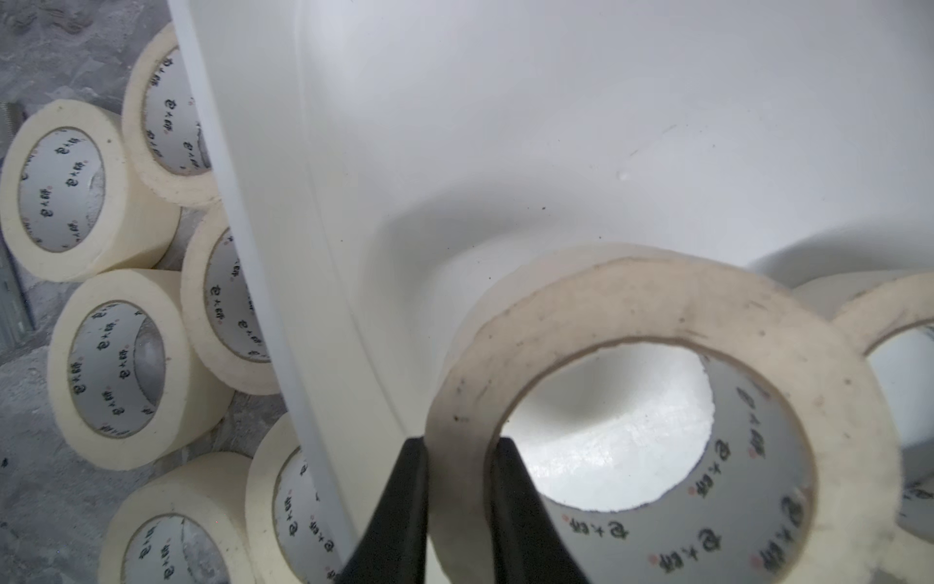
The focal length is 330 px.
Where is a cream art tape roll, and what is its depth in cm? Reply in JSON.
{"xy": [137, 398], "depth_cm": 23.9}
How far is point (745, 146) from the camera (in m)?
0.167
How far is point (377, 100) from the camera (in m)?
0.211
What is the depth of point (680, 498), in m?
0.108
